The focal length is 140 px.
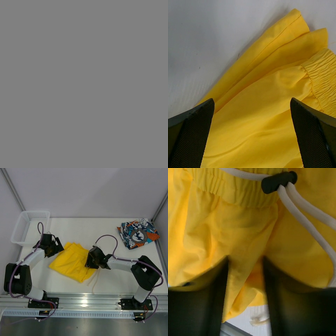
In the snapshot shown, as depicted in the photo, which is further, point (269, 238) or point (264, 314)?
point (264, 314)

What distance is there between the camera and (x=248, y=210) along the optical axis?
125 millimetres

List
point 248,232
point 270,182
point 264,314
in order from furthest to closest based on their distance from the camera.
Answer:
1. point 264,314
2. point 248,232
3. point 270,182

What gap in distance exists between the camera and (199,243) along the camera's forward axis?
158 millimetres

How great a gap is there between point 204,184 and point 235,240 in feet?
0.189

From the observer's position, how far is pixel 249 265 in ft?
0.486

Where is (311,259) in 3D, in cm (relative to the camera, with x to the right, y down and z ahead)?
(6.2, 0.7, 14.6)

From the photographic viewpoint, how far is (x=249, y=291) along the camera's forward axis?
0.539 feet

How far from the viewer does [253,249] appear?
0.475ft

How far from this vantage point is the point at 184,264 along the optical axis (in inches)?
7.42

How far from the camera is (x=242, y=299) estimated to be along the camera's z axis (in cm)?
17.3

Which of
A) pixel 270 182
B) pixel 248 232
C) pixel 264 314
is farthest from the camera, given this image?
pixel 264 314

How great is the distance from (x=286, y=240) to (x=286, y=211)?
3.0 cm

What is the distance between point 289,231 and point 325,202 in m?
0.042

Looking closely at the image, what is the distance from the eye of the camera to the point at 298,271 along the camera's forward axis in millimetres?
152

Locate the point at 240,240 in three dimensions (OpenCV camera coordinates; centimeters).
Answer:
(-1.2, -1.3, 14.2)

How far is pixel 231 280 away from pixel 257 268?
0.032 meters

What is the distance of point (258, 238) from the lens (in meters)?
0.142

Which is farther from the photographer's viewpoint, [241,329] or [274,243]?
[241,329]

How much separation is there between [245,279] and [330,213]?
0.102 metres

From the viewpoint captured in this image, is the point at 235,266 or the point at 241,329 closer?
the point at 235,266

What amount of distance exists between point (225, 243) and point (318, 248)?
0.095 meters

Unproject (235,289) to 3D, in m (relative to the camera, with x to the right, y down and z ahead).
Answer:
(-0.019, 0.044, 0.162)
